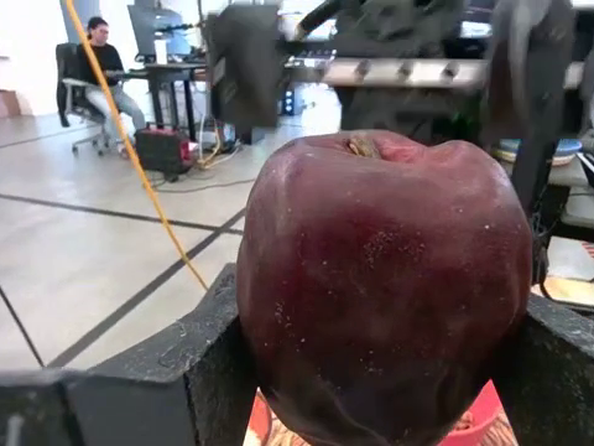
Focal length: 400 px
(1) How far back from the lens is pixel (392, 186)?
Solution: Around 0.070 m.
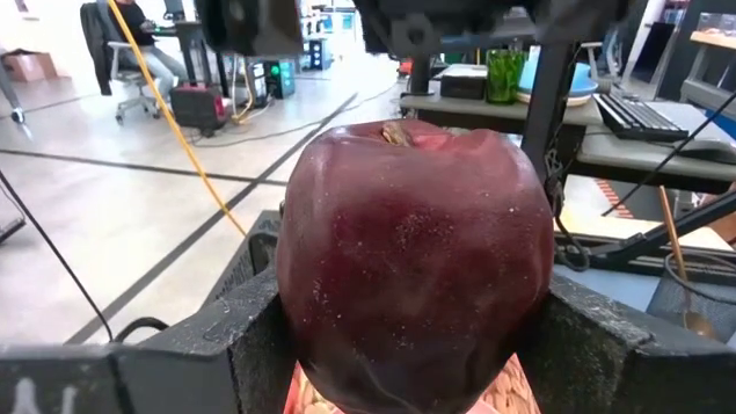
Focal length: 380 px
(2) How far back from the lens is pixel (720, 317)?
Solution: Around 0.411 m.
